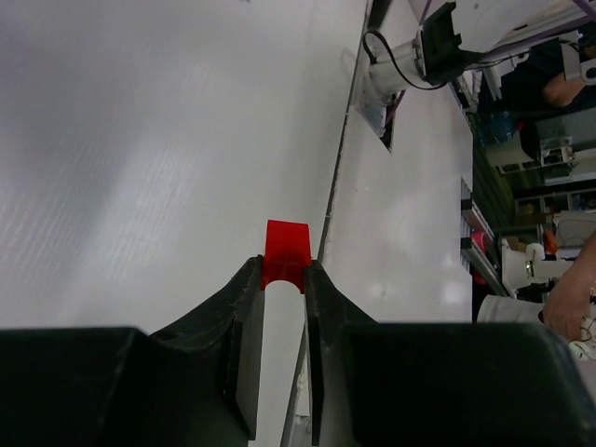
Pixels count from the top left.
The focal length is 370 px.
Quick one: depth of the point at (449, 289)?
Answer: 77.7 cm
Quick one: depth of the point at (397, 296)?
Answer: 57.5 cm
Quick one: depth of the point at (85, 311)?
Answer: 23.2 cm
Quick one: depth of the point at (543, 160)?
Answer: 530.7 cm
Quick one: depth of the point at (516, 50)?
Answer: 76.9 cm
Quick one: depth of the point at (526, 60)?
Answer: 143.7 cm
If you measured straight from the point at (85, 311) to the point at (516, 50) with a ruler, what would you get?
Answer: 90.8 cm
